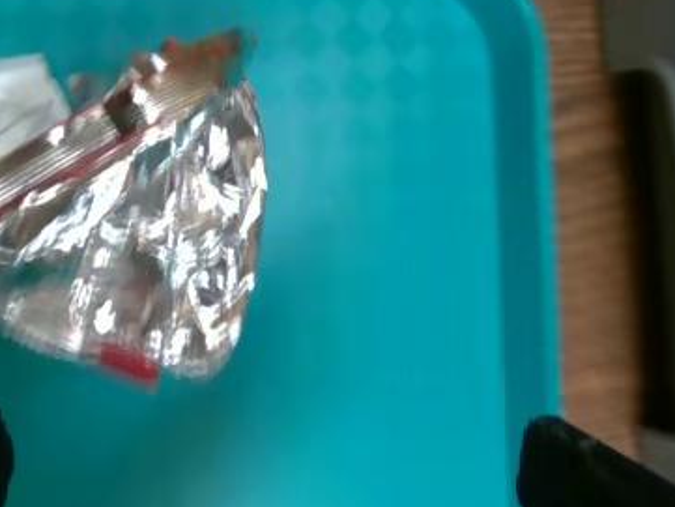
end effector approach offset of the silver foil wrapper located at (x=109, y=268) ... 7.5 cm
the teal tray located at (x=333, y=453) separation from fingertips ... 16.0 cm
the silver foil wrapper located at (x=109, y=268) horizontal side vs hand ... left
